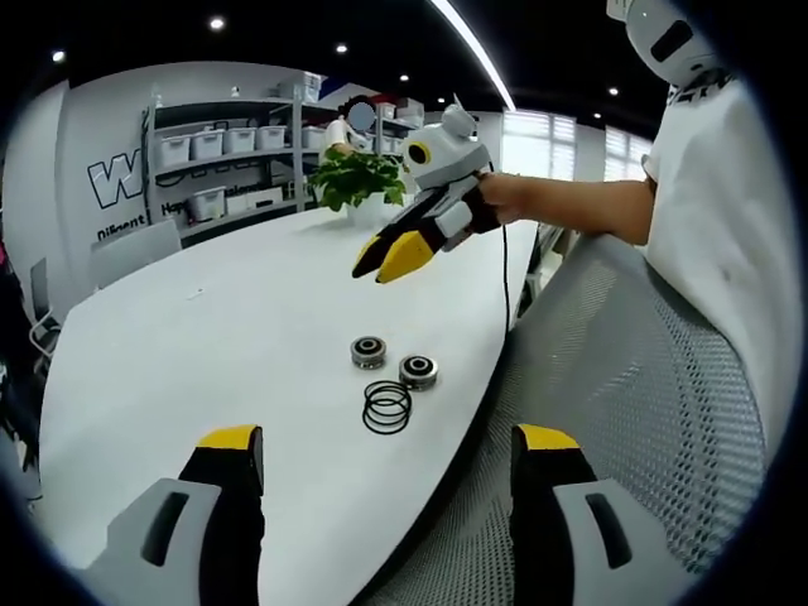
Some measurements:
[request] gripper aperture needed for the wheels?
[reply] 3.8 centimetres
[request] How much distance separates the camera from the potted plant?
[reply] 83.8 centimetres
